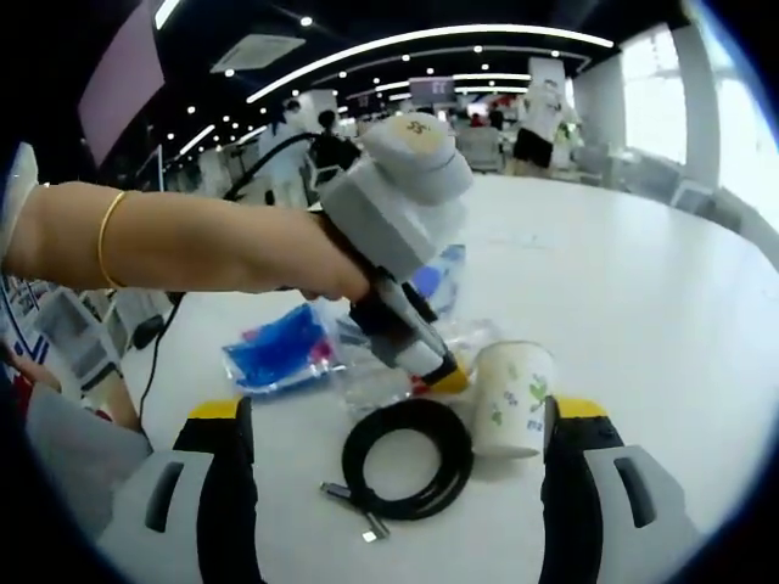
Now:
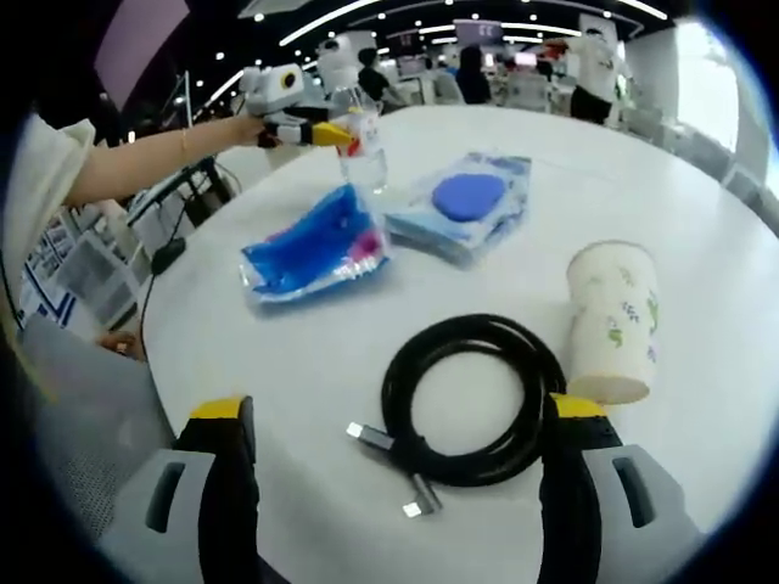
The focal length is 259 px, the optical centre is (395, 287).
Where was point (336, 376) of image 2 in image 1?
[308, 450]
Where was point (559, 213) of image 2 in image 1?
[487, 297]
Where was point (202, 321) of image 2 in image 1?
[194, 404]
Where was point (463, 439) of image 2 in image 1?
[400, 489]
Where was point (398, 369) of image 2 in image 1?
[351, 444]
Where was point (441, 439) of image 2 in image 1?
[385, 490]
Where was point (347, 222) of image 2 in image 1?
[306, 329]
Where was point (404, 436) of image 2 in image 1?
[359, 488]
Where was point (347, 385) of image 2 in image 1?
[317, 456]
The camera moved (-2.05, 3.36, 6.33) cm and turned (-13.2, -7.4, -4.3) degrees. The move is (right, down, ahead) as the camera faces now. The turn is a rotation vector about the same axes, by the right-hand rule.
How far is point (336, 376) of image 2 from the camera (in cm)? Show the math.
In image 1: (308, 450)
Lens distortion: too large to triangulate
Depth by eye: about 16.1 cm
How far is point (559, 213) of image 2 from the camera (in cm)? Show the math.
In image 1: (487, 297)
Lens distortion: too large to triangulate
Depth by eye: about 23.7 cm
